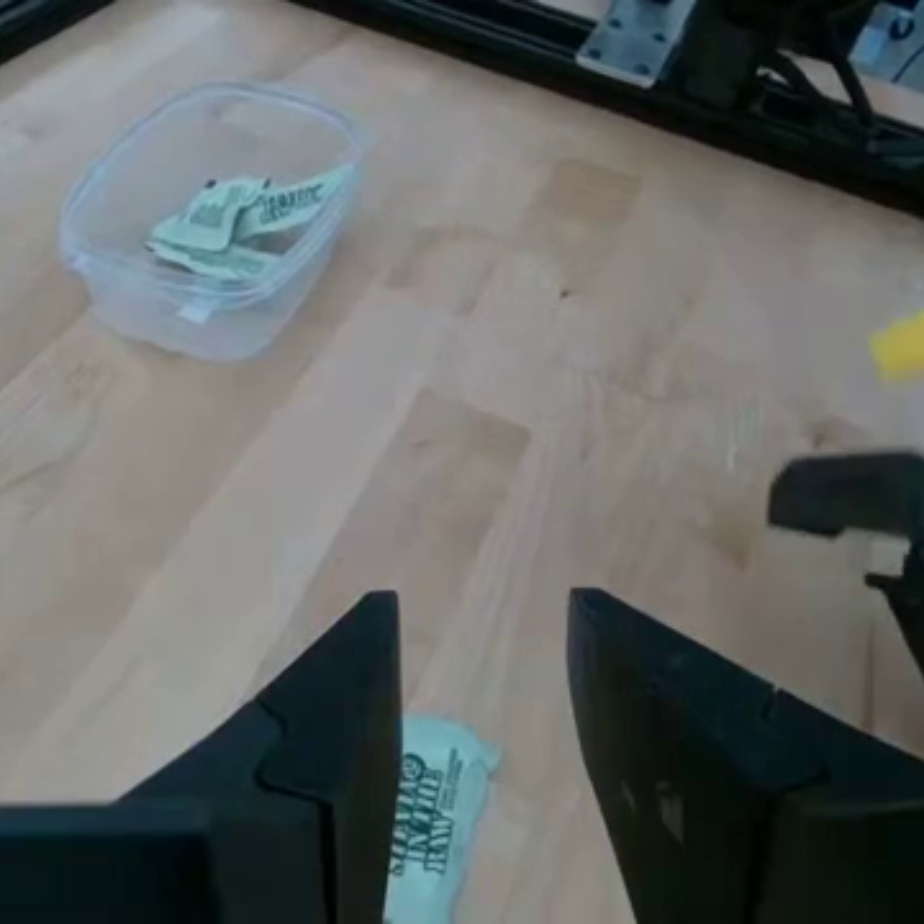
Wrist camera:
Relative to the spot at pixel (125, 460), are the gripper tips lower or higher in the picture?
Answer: lower
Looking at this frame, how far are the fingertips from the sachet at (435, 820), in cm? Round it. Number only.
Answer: 15
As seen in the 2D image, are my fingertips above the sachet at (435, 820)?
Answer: yes
